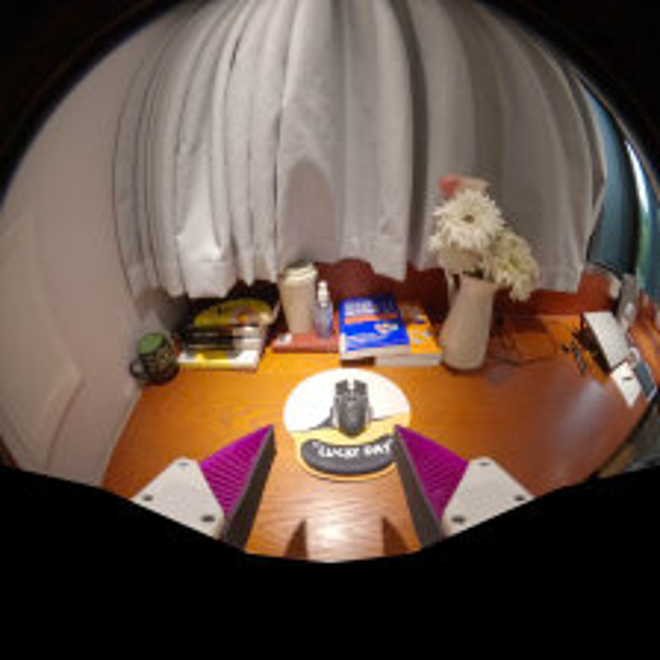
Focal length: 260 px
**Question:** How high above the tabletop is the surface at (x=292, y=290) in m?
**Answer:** 0.146m

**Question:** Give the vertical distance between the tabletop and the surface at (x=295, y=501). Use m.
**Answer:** 0.000m

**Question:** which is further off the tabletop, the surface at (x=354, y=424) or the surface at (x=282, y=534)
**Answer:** the surface at (x=354, y=424)

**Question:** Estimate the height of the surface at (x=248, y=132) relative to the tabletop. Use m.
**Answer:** 0.479m

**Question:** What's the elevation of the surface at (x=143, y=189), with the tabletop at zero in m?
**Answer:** 0.433m

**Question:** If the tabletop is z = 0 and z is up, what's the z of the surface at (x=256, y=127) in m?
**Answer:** 0.486m

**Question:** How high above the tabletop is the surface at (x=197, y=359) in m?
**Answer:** 0.021m

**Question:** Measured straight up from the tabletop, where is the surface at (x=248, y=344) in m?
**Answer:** 0.044m

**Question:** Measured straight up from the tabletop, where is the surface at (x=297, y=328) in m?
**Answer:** 0.037m

